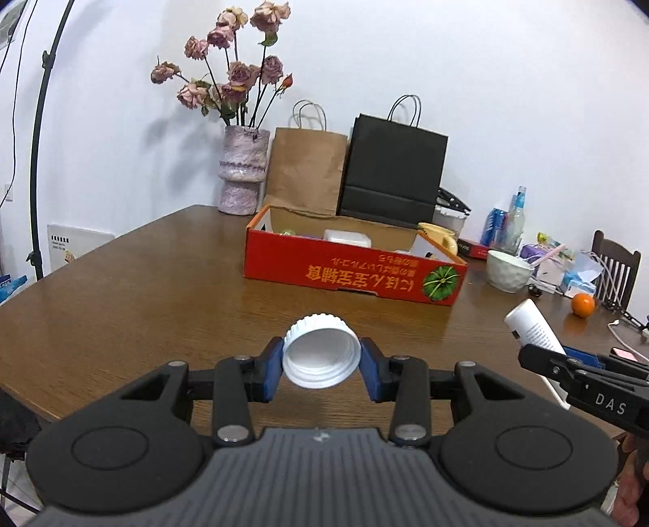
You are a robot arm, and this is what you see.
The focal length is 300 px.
**Question:** Give me the depth of point (413, 60). Tell me briefly.
**Answer:** 72.6 cm, roughly.

**Question:** What's the distance between point (481, 318) and point (388, 301)? Tell me briefly.
**Answer:** About 16.1 cm apart.

**Question:** Which one is deeper in the image, point (358, 58) or point (481, 318)? Answer in a sentence.
**Answer:** Point (358, 58) lies farther out.

**Question:** quick q: point (172, 338) under 10 cm from the cam? Yes or no?
**Answer:** No.

